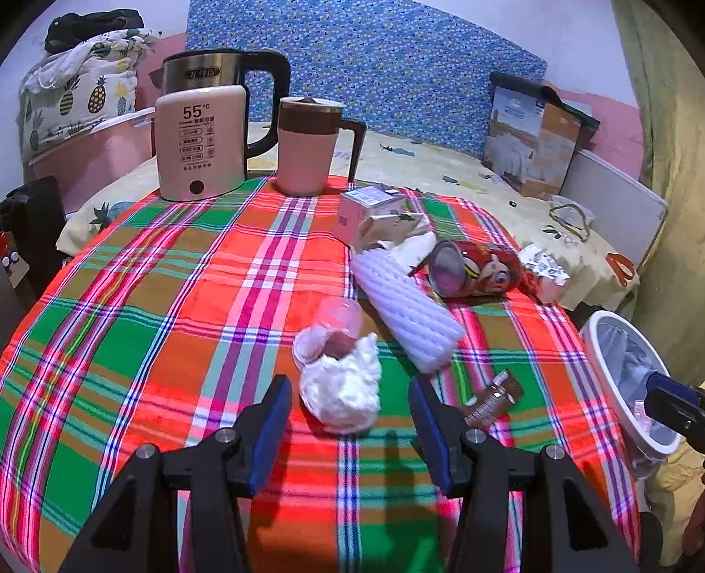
From this vantage point, how far off is pixel column 516, row 208, in meters?
0.841m
Can you estimate how far the crumpled white tissue at column 342, row 389 is from the plaid tablecloth at column 179, row 285, in meters?
0.168m
Please report the distance between the lens and the plaid tablecloth at column 179, row 285. Report lengths in meters.
0.205m
What's the z-distance of the crumpled white tissue at column 342, row 389 from the camera, in meters?
0.128m
